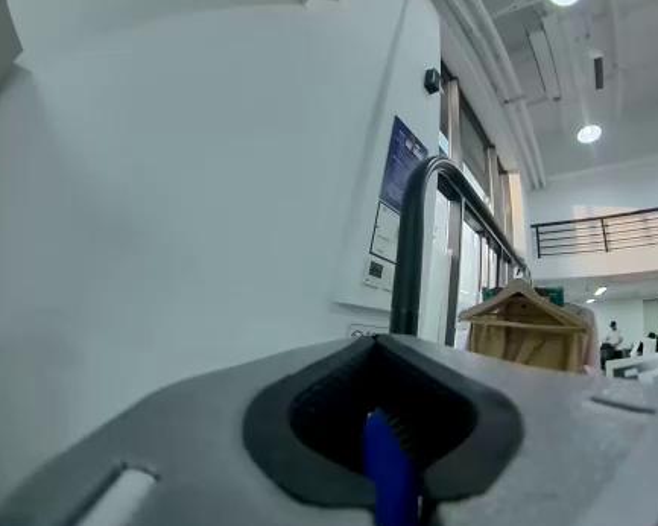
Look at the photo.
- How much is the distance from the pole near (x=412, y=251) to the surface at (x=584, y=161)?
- 674.4 centimeters
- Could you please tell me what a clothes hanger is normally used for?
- It is normally used for hanging up clothes so they stay neat and keep their shape.
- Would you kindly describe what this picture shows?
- It is a low-angle indoor view across a grey surface with a dark recessed opening, with a white wall on the left, a black curved rail with a garment on a hanger, tall windows, and a balcony railing in the background.
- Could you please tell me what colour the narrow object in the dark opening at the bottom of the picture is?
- It is blue.
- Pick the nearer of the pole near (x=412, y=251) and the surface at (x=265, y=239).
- the pole near (x=412, y=251)
